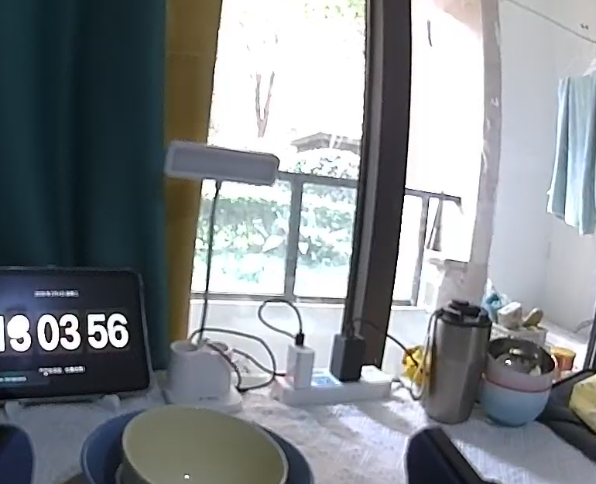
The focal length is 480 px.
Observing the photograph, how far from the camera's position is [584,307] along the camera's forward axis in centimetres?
240.4

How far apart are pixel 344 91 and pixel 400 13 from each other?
152.9 cm

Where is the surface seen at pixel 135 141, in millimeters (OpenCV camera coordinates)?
(-211, -138, 595)

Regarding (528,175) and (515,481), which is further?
(528,175)

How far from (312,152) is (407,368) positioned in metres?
1.733

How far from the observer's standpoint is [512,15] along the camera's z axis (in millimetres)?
2461

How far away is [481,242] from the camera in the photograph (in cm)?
255.4

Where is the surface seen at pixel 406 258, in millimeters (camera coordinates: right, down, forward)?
(618, 81, 2649)

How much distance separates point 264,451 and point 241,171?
0.382 m

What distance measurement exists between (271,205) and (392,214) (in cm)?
149.5

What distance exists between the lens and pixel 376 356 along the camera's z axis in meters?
0.892

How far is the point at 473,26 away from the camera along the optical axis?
7.915 ft

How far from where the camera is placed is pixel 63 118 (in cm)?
58.5

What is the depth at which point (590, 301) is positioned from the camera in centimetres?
235.1

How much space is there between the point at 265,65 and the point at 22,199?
1843mm

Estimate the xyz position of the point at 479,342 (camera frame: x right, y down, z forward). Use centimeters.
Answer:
(25.8, 13.2, 62.3)

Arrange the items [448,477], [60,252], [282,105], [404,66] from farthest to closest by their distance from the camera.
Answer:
1. [282,105]
2. [404,66]
3. [60,252]
4. [448,477]

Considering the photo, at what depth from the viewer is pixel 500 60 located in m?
2.465

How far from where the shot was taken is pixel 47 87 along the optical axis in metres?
0.568

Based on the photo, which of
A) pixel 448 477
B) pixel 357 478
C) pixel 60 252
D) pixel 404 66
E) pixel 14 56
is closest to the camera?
pixel 448 477

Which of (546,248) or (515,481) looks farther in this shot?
(546,248)

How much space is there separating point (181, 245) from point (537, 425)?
1.995 ft

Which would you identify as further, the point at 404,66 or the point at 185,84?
the point at 404,66
